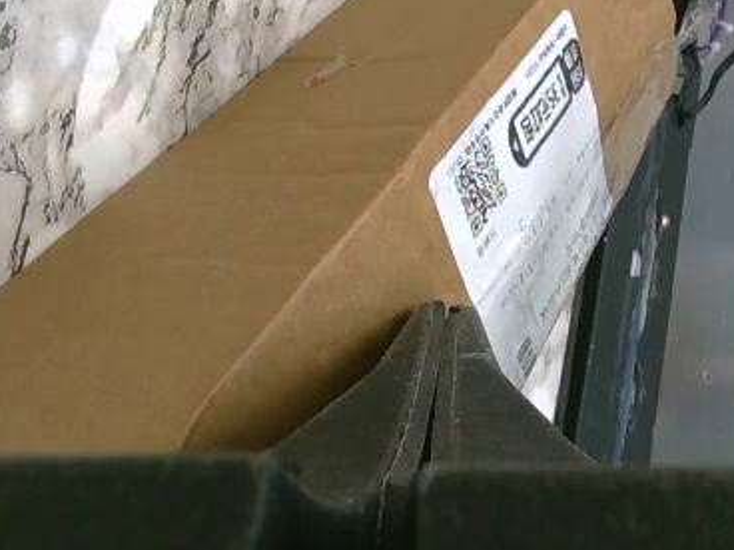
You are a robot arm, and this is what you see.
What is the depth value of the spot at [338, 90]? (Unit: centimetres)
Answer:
17.6 cm
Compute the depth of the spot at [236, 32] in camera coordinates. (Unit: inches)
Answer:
7.9 in
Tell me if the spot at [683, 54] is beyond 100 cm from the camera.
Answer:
No
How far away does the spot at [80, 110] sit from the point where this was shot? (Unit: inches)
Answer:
6.7 in
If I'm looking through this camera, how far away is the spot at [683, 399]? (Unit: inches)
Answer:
22.1 in
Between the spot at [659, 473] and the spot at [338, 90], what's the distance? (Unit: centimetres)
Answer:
15.3 cm
